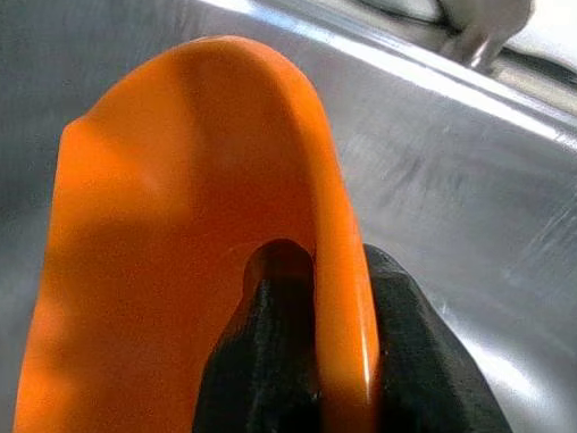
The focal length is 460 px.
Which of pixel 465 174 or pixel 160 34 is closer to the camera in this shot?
pixel 160 34

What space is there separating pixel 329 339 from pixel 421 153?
0.850 ft

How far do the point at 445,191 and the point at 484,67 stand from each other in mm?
96

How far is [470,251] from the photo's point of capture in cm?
33.0

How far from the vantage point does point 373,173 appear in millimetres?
311

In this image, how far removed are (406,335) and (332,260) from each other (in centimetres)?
1.4

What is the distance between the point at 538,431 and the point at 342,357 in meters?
0.36

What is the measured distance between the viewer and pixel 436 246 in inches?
13.12

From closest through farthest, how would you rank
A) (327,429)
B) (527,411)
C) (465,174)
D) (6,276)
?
(327,429)
(6,276)
(465,174)
(527,411)

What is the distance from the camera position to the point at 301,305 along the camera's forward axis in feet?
0.22

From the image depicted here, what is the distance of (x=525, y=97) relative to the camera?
292mm

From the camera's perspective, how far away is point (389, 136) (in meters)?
0.30

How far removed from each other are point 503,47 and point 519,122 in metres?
0.09

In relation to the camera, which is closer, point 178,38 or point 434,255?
point 178,38

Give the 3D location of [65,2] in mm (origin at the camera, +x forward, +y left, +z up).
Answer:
(229, 113, 108)

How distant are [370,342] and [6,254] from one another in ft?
0.88

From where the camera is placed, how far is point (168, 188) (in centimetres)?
14.5

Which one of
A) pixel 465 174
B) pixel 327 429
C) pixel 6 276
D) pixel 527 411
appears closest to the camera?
pixel 327 429

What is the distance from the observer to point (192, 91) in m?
0.12

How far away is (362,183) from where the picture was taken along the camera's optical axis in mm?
316

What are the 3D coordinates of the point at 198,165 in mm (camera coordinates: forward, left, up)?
(130, 26, 15)

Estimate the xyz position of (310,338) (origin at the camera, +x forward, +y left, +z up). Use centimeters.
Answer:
(6.3, -0.3, -1.7)

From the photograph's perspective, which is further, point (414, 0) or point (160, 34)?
point (414, 0)
